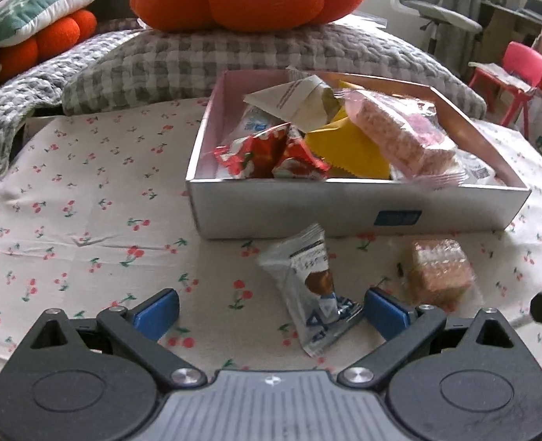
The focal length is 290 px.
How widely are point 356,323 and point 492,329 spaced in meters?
0.080

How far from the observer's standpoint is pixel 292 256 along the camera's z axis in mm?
152

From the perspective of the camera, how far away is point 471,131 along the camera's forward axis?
0.760 ft

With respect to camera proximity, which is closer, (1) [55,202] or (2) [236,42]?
(1) [55,202]

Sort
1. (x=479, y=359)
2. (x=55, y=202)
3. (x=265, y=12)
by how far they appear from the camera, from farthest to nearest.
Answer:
(x=265, y=12) → (x=55, y=202) → (x=479, y=359)

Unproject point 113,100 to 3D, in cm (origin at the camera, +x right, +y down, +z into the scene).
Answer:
(-20.1, -15.3, 31.1)

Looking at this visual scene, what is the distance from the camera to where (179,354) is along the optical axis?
0.437 ft

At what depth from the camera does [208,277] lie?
0.545 ft

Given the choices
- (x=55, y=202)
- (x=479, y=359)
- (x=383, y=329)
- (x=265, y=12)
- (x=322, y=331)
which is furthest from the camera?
(x=265, y=12)

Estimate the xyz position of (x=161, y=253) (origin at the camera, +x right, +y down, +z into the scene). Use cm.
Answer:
(-7.0, 2.1, 17.7)

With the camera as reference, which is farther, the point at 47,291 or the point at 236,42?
the point at 236,42

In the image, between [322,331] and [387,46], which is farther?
[387,46]

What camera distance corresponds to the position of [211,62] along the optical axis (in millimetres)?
315

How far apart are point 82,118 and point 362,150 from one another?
1.121ft

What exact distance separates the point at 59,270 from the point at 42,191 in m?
0.111

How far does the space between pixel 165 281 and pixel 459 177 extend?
19.3cm

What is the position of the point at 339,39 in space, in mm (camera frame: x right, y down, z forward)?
(94, -248, 337)

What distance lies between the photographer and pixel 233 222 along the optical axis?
0.563 feet

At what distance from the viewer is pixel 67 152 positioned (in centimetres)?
26.4

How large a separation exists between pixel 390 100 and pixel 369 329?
0.153 m

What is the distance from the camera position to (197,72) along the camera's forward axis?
12.43 inches

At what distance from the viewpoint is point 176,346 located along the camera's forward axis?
13.6 centimetres

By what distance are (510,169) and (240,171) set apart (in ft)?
0.731
